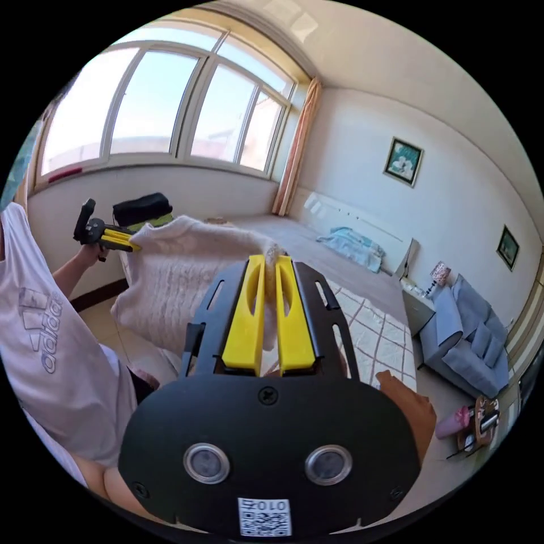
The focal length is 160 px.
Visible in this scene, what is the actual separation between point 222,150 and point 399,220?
230.4cm

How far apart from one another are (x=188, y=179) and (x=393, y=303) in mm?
2018

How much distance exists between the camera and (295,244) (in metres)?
1.486

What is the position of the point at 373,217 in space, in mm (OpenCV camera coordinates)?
(1342, -793, 1783)

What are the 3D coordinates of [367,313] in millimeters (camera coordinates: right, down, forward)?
(582, 217, 865)

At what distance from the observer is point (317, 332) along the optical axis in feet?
0.229

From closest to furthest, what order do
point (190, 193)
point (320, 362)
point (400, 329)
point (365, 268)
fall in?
1. point (320, 362)
2. point (400, 329)
3. point (190, 193)
4. point (365, 268)

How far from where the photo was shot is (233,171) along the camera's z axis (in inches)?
56.14

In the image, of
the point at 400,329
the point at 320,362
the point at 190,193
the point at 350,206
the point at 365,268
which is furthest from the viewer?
the point at 350,206

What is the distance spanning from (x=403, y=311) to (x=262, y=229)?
1.500m

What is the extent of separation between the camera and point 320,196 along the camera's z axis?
2.084 m

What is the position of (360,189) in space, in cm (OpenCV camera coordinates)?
(117.7, -118.5, 176.6)

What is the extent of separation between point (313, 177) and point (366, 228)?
42.30 inches

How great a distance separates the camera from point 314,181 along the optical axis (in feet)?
6.755

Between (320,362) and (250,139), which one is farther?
(250,139)

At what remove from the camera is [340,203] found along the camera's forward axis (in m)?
1.972

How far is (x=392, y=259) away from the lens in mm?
1743

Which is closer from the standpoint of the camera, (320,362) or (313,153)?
(320,362)

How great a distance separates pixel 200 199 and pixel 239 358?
1.632 meters

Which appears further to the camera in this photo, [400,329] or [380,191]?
[380,191]

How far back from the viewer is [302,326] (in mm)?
73

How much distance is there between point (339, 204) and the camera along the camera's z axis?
197.9 centimetres

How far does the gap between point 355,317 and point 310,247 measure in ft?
2.975
